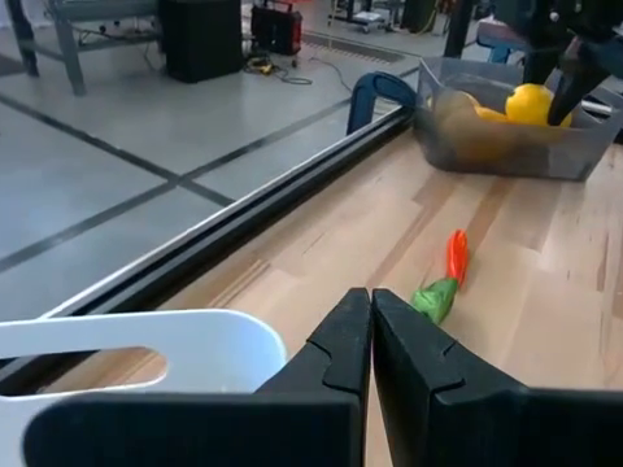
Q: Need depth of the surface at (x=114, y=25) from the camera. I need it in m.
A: Roughly 3.709 m from the viewpoint.
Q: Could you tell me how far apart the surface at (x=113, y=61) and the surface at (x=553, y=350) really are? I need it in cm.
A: Around 423.9 cm.
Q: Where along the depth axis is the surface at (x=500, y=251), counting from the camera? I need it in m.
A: I'd say 0.318 m.
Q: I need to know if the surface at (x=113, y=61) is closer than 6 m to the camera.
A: Yes.
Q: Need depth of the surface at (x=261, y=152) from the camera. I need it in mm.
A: It's about 2458 mm away.
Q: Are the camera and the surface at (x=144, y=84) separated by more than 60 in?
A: Yes.
